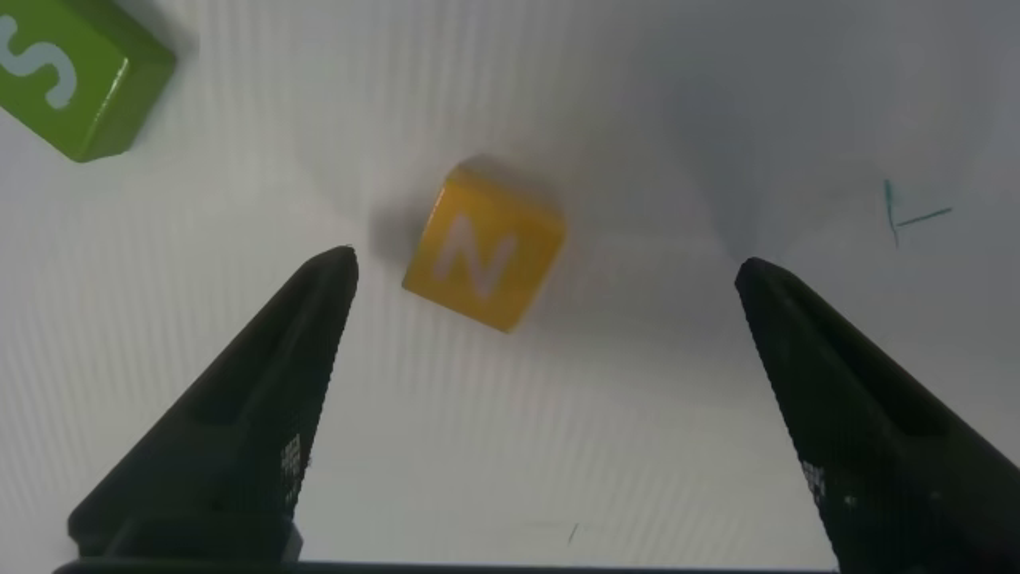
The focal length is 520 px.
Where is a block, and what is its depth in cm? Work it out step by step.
Position in the image: (494, 236)
Endpoints: (459, 311), (511, 193)
Size in the image = √((511 - 459)² + (311 - 193)²) = 129 px
Real size ≈ 3.0 cm
Depth = focal length × real size / size in the image = 520 × 3.0 / 129 = 12.1 cm
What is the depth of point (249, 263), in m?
0.140
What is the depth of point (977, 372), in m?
0.138
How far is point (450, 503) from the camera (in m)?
0.172
